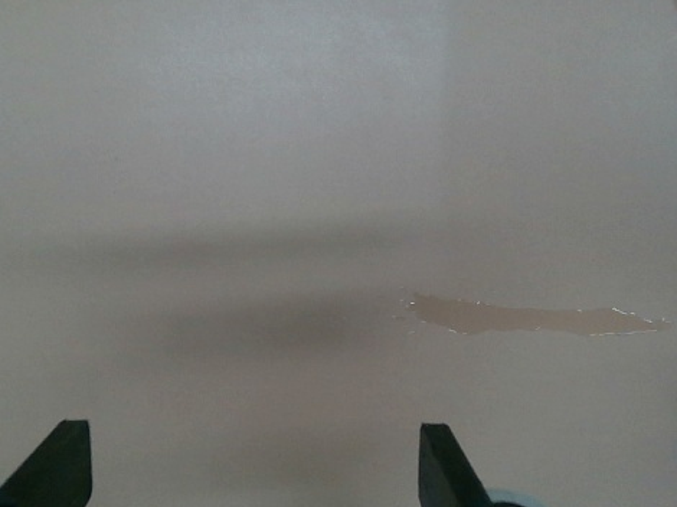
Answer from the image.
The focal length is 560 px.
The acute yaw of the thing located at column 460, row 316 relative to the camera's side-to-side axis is 6°.
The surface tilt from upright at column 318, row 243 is 90°.
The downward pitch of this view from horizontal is 75°.
